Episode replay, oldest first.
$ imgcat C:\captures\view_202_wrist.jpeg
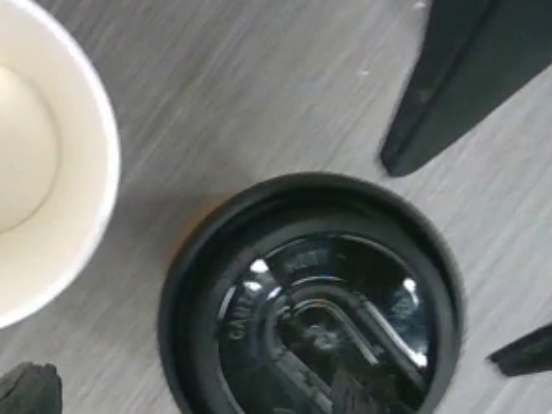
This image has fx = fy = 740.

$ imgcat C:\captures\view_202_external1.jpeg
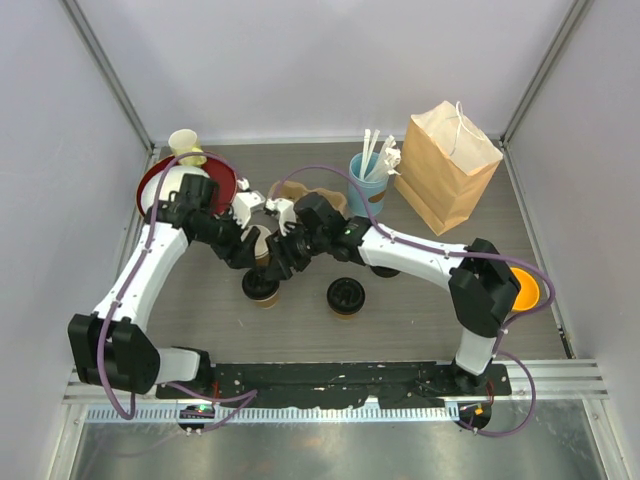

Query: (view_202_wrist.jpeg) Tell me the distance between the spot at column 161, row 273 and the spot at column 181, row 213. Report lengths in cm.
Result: 2.5 cm
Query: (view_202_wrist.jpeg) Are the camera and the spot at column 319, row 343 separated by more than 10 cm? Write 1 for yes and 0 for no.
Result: 1
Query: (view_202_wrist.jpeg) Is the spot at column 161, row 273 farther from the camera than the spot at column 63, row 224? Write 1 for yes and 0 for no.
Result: 1
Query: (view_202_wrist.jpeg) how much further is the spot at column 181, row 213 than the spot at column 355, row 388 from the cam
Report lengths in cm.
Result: 16.4 cm
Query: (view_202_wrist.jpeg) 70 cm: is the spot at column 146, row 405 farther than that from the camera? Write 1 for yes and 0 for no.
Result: 0
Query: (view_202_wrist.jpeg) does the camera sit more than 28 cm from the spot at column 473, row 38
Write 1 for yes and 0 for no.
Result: 0
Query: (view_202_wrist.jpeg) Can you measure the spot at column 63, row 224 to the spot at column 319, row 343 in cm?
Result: 8.1 cm
